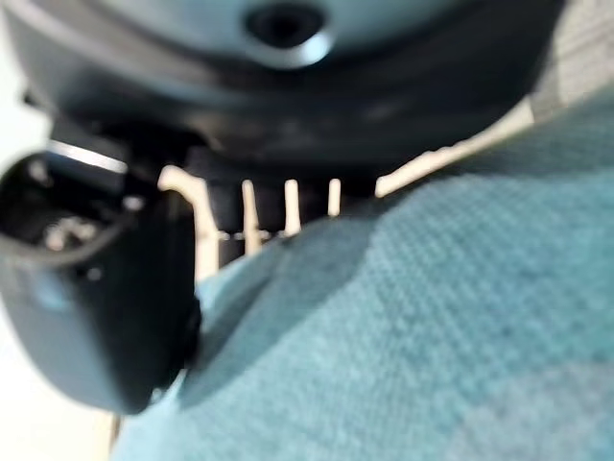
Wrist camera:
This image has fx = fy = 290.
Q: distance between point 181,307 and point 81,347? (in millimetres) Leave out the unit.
23
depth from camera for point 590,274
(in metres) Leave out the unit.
0.051
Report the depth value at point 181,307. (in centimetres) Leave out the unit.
8.0
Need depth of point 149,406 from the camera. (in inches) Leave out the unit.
3.4
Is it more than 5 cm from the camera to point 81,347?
yep
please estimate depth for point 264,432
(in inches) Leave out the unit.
3.4
